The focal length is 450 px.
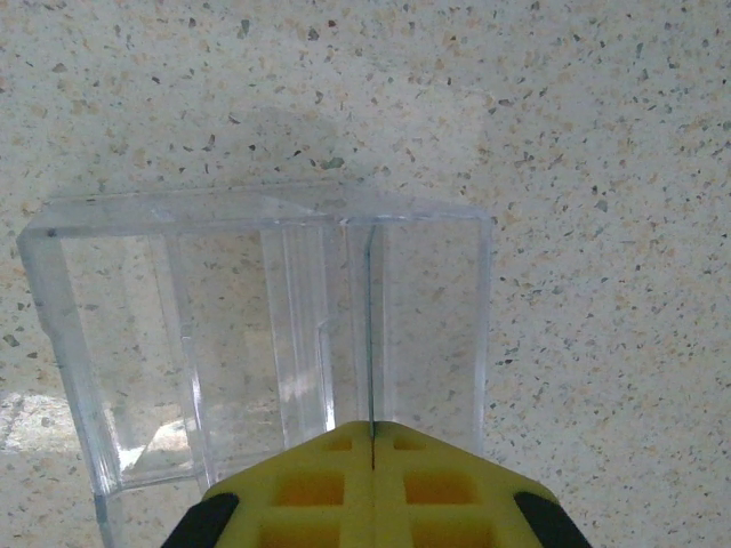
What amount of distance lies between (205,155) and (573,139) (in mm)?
125

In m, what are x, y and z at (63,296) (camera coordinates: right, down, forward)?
(-0.098, 0.006, 0.143)

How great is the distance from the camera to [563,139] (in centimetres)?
15.6

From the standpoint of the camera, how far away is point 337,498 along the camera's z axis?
7.2 centimetres

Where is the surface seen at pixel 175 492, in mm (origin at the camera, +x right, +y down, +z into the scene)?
(-74, 82, 171)

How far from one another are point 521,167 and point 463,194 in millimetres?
23

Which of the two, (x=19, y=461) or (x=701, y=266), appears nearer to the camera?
(x=19, y=461)

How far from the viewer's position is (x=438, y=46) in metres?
0.140

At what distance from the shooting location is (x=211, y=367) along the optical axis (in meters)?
0.158

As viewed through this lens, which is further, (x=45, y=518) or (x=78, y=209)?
(x=45, y=518)

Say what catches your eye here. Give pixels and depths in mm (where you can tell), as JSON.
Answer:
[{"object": "clear box", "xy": [126, 343]}, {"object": "thin credit card", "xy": [370, 331], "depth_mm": 164}]

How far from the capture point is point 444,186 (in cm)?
15.3

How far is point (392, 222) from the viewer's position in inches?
5.89

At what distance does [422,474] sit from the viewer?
0.071 meters

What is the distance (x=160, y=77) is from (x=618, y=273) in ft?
0.576

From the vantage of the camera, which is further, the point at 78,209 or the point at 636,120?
the point at 636,120

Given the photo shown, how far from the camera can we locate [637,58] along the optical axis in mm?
152

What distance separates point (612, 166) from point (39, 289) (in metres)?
0.201
